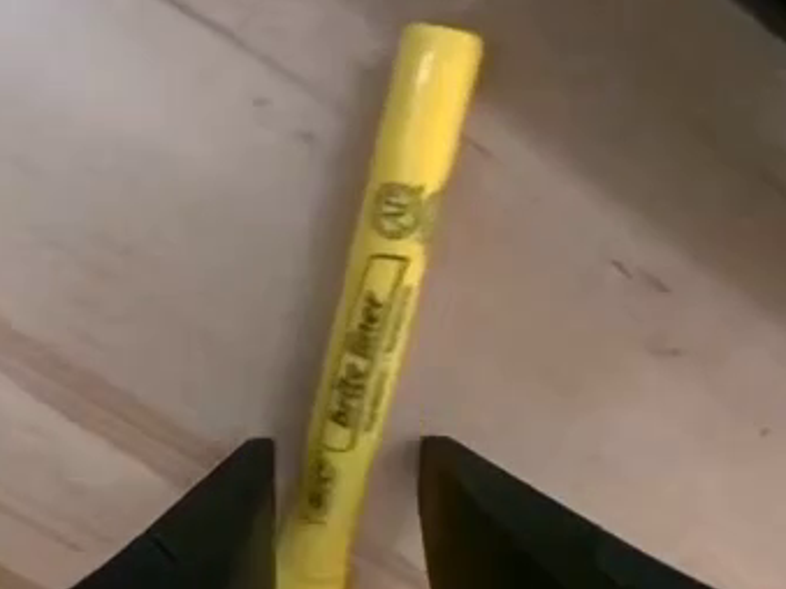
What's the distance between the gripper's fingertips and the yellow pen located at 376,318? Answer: 1.0 inches
